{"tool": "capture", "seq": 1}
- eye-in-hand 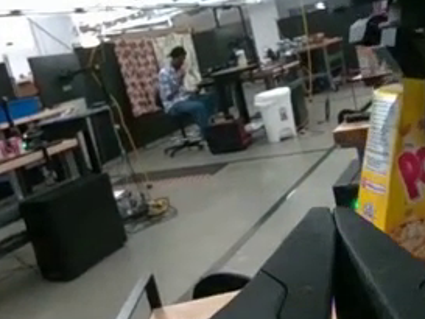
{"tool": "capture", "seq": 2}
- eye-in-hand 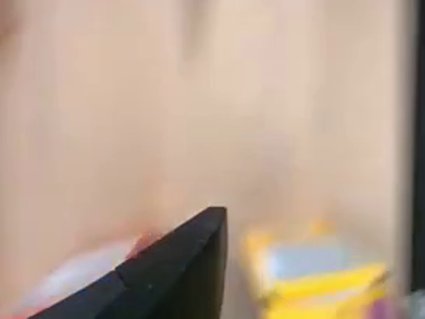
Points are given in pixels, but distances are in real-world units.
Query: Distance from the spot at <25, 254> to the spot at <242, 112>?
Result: 14 cm
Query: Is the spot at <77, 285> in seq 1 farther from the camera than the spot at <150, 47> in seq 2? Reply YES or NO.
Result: YES
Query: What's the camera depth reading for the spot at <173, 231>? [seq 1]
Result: 409 cm
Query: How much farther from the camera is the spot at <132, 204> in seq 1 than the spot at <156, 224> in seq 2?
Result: 449 cm
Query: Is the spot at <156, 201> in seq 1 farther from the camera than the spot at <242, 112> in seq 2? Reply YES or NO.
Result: YES
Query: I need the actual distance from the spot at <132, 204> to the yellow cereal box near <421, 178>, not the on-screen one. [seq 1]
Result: 456 cm
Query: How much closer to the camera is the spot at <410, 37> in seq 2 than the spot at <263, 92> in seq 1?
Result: 573 cm
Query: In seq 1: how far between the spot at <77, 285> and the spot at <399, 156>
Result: 343 cm
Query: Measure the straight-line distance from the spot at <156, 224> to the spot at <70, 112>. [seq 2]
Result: 8 cm
